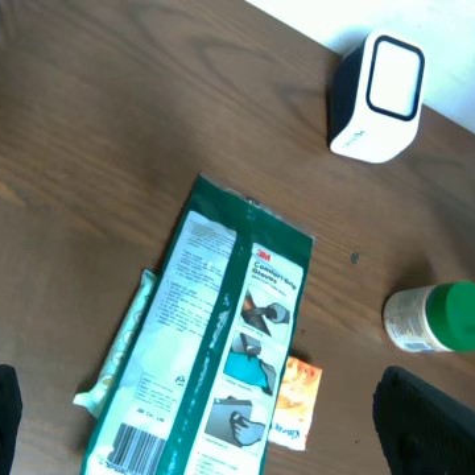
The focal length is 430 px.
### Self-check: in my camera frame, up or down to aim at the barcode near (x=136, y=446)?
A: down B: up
A

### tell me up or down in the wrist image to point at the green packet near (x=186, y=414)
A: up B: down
B

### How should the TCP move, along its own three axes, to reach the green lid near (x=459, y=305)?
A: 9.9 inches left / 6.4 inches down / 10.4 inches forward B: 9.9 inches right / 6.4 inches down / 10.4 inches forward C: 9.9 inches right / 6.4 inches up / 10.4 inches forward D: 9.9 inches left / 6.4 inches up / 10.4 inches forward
B

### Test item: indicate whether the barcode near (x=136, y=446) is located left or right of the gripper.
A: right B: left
B

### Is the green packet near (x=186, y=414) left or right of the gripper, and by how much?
0.2 inches left

